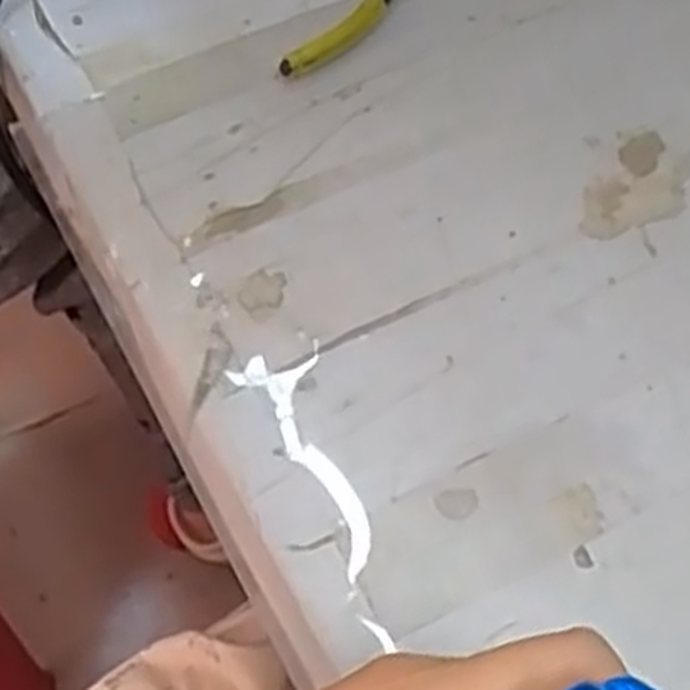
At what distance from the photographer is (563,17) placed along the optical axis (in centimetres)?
48.9

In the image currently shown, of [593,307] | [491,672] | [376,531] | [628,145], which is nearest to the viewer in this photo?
[491,672]

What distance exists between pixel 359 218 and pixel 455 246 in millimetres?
38

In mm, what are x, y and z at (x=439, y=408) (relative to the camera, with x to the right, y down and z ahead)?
(31, 21, 379)

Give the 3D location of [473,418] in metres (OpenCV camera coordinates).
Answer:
(0.042, 0.024, 0.376)

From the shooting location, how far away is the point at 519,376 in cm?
38.5

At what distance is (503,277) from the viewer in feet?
1.33

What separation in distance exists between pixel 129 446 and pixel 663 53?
86.5cm

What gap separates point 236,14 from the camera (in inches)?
19.34

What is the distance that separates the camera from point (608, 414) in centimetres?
37.5

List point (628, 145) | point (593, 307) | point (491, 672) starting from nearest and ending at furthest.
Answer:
point (491, 672), point (593, 307), point (628, 145)

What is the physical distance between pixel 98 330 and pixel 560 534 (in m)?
0.47

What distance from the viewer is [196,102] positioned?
463 millimetres

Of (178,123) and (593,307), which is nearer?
(593,307)

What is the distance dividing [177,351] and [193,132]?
10.6 centimetres

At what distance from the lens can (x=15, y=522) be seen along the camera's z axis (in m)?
1.19

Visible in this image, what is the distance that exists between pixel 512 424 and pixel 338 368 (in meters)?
0.06

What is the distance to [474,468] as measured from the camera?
14.35 inches

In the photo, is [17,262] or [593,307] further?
[17,262]

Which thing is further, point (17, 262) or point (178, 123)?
point (17, 262)

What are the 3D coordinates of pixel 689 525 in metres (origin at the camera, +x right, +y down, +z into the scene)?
(0.106, 0.055, 0.354)

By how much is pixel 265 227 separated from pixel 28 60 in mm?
147

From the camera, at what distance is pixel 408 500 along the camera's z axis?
0.36 m
